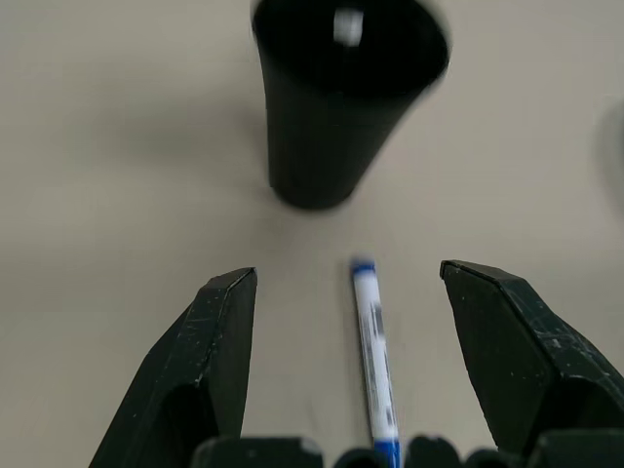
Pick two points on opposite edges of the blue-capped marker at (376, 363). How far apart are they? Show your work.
Actual size ≈ 1.5 cm
Opposite edges: (362, 365), (388, 362)
Size in pixels = √((388 - 362)² + (365 - 362)²) = 26 px
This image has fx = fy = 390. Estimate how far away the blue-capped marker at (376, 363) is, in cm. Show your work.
Distance = focal length × actual size / size in pixels = 390 × 1.5 / 26 = 22.5 cm
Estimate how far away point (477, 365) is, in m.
0.09
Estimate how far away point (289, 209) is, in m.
0.26
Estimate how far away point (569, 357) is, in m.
0.06
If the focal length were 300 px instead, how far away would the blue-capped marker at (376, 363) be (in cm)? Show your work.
Distance = focal length × actual size / size in pixels = 300 × 1.5 / 26 = 17.3 cm
